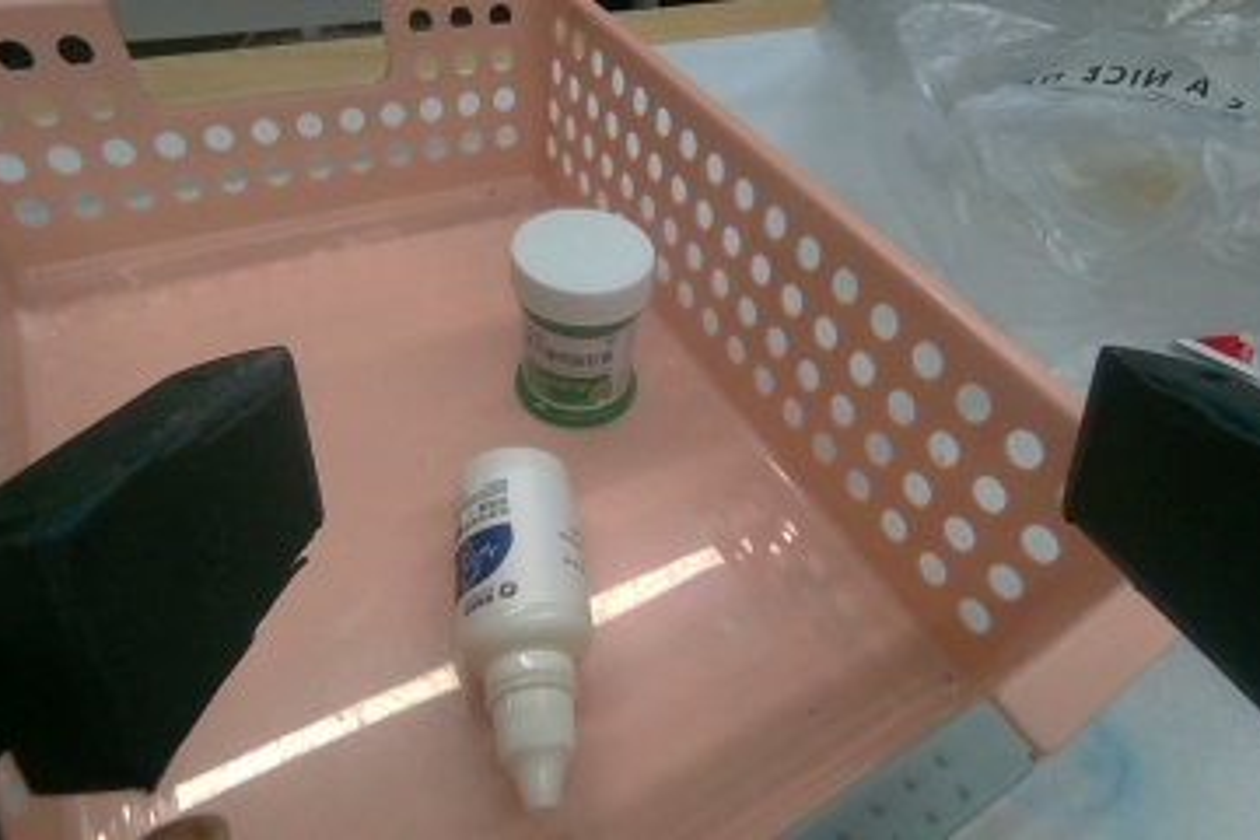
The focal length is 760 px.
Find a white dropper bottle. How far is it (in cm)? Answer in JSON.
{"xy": [523, 586], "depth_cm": 16.7}
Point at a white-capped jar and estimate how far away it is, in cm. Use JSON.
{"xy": [579, 250], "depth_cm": 21.1}
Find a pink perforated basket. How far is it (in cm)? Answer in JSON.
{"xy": [852, 582], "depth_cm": 21.3}
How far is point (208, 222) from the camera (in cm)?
27.2
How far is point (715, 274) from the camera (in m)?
0.239
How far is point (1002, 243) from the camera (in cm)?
32.6
